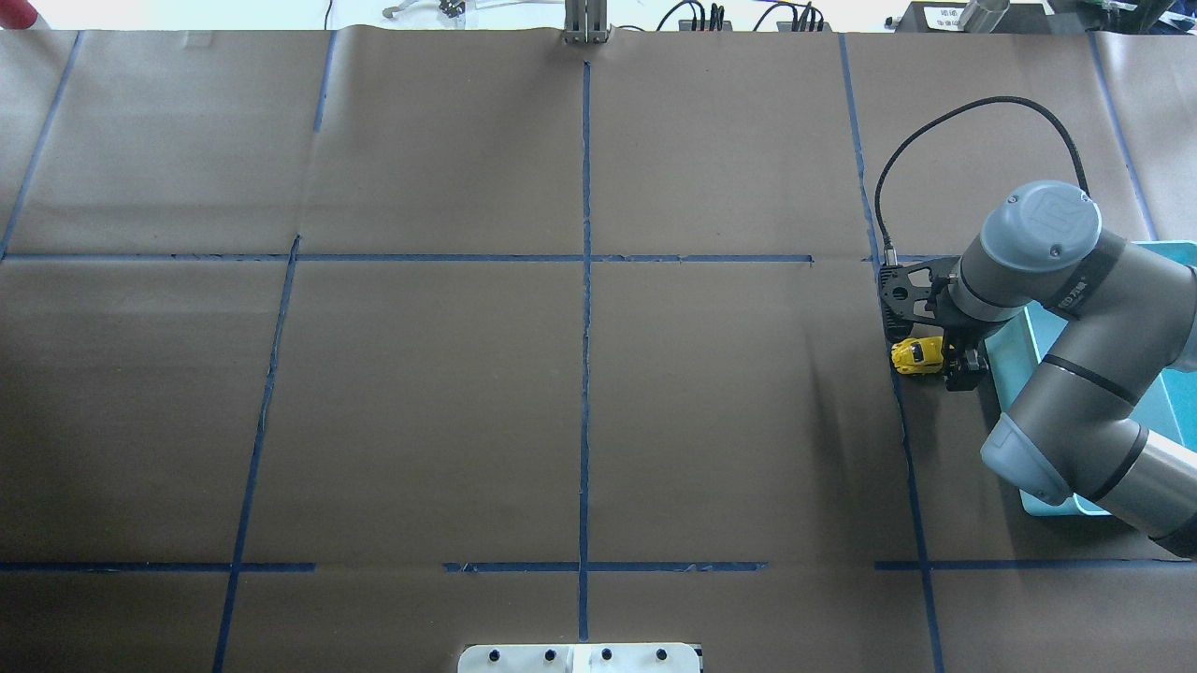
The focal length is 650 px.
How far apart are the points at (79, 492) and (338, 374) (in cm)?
32.2
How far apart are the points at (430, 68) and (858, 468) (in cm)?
84.7
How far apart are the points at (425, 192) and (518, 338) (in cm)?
26.5
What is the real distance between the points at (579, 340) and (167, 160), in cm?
65.7
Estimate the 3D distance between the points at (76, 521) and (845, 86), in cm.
118.4
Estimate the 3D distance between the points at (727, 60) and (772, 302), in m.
0.413
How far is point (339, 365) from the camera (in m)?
0.839
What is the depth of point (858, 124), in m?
0.981
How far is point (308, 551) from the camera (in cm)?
76.0
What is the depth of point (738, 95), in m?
0.992
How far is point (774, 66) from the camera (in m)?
1.019
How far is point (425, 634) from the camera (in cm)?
73.2
